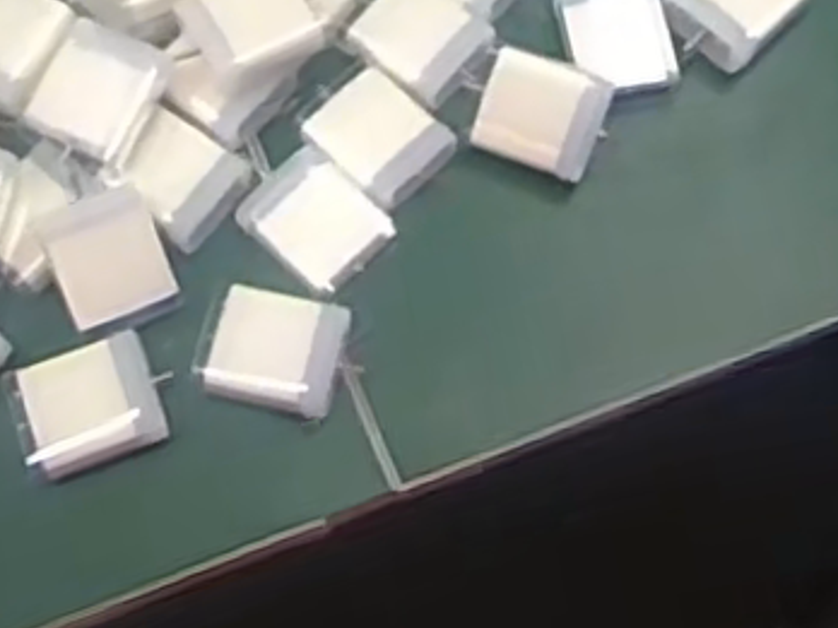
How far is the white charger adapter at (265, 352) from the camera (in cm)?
54.3
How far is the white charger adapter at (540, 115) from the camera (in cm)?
56.6
